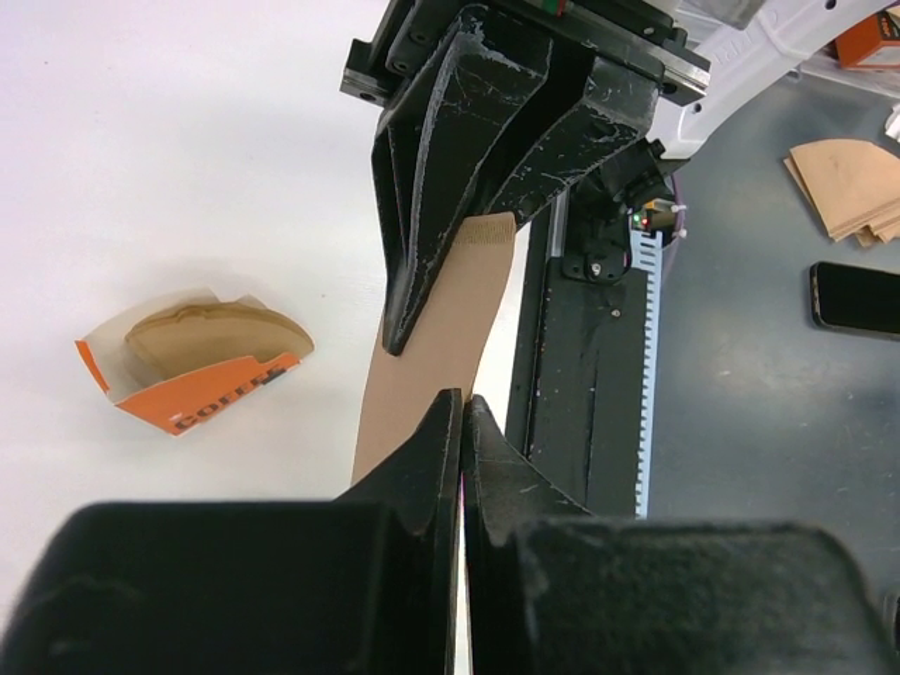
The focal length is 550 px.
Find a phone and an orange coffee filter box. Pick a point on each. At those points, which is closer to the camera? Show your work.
Phone: pixel (854, 298), depth ~ 64.7 cm
Orange coffee filter box: pixel (183, 355), depth ~ 42.7 cm
Depths: 42.7 < 64.7
Answer: orange coffee filter box
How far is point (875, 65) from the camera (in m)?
0.729
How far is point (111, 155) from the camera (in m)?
0.535
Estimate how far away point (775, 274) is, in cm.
64.7
